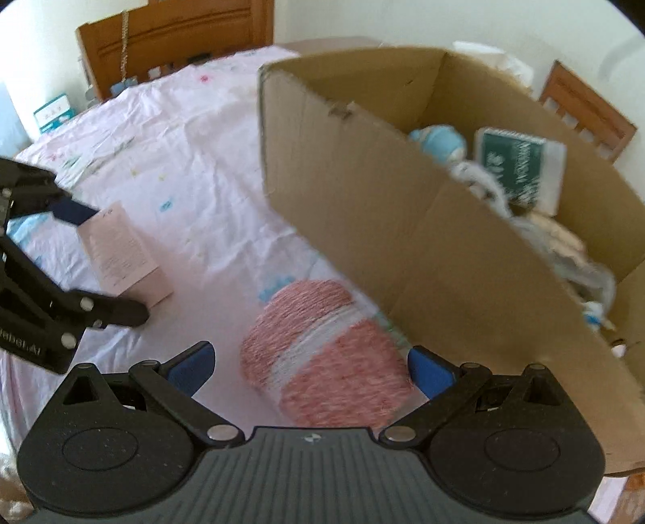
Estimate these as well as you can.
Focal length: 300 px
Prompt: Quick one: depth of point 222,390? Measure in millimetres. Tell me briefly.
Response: Around 148 millimeters.

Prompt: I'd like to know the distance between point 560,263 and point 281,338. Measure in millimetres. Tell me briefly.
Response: 204 millimeters

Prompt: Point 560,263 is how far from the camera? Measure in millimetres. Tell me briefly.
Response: 166 millimeters.

